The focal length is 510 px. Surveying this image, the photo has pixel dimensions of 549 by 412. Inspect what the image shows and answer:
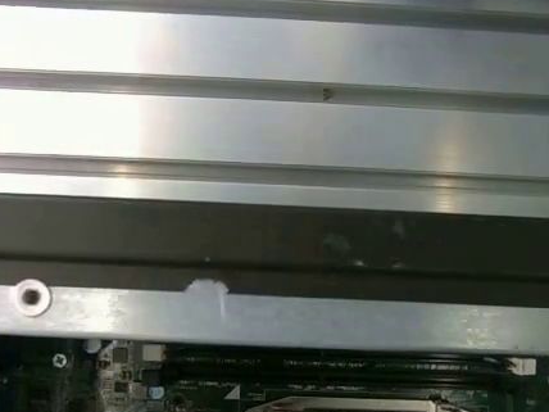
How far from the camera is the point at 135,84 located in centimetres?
24.6

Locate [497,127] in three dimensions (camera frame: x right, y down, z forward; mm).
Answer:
(107, -37, 252)

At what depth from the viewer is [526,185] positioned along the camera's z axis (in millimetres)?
251

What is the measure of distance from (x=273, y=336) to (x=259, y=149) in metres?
0.185

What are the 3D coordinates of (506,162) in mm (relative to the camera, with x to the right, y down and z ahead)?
(111, -21, 250)

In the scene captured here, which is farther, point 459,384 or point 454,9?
point 454,9

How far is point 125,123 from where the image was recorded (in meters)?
0.243

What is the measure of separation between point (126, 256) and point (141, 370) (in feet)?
0.469

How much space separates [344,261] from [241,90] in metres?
0.195

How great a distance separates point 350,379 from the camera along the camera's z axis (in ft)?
0.691

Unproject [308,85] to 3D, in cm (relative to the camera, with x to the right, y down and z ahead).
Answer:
(1.6, -5.8, 25.3)

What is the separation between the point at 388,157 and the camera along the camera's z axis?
24.8 cm

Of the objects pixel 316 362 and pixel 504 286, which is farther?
pixel 316 362

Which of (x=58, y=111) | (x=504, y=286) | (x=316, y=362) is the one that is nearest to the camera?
(x=504, y=286)

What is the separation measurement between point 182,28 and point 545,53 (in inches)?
6.93

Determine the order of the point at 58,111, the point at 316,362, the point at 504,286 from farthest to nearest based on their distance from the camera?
the point at 58,111, the point at 316,362, the point at 504,286

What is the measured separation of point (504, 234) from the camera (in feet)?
0.224

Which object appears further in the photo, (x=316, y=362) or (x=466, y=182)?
(x=466, y=182)

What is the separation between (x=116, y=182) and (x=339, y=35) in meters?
0.128

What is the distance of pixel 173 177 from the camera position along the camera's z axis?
0.243 meters

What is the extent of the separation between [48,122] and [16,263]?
0.640 feet

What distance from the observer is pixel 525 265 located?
6.8 centimetres

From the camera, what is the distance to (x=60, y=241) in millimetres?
64
